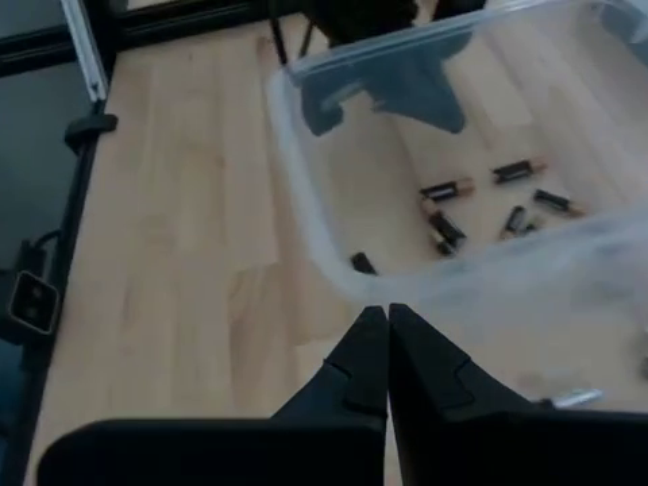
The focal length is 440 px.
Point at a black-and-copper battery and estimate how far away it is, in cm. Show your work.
Pixel: (450, 189)
Edges: (423, 195), (474, 185)
Apparent size = √((474 − 423)² + (195 − 185)²) = 52 px
Physical size ≈ 4.8 cm
Depth = focal length × physical size ÷ apparent size = 440 × 4.8 ÷ 52 = 40.6 cm
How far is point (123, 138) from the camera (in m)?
0.497
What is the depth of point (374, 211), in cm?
39.5
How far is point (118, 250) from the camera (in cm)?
40.6
